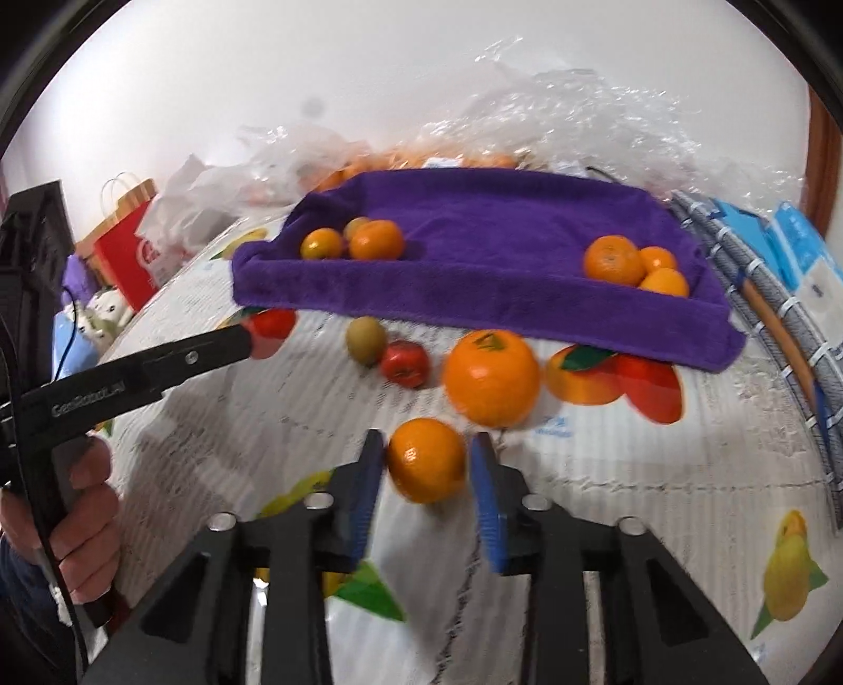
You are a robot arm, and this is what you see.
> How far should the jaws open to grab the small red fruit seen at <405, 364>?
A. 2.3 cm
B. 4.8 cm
A
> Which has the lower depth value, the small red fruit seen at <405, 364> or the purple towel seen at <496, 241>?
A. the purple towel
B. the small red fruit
B
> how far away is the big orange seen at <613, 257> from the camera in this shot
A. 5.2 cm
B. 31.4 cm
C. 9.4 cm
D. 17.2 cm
D
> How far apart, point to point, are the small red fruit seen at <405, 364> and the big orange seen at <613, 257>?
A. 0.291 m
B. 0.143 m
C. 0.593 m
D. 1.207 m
B
